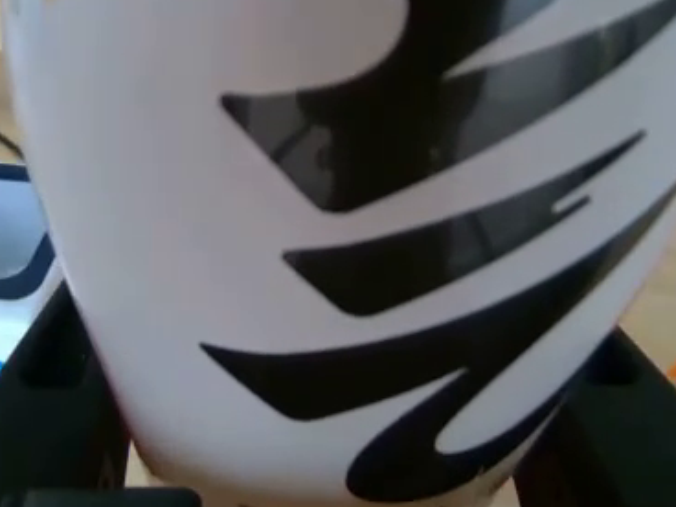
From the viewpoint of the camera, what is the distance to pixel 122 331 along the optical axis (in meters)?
0.065

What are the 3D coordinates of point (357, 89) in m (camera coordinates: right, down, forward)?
(0.001, -0.013, 0.047)

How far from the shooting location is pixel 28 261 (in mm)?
234

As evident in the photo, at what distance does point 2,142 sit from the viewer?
17.01 inches

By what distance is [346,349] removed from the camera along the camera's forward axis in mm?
61

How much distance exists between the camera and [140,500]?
0.063m

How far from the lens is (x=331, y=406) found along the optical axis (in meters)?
0.067

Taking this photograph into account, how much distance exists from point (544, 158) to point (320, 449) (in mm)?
41

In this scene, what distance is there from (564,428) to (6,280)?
8.49 inches

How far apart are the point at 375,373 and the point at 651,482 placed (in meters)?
0.035

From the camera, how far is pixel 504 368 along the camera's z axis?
0.067 metres

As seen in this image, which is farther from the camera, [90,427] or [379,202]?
[90,427]

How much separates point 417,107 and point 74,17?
2.9 cm

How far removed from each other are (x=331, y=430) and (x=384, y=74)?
4.1cm

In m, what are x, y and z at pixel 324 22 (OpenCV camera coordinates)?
(-0.001, -0.017, 0.044)

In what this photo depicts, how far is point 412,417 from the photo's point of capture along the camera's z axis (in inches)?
2.71

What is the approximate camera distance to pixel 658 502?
70 millimetres

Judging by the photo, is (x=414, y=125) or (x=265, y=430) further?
(x=265, y=430)

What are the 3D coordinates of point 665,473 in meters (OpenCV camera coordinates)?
(0.037, 0.025, 0.074)

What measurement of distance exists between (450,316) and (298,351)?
0.61 inches

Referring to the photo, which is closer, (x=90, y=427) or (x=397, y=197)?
(x=397, y=197)
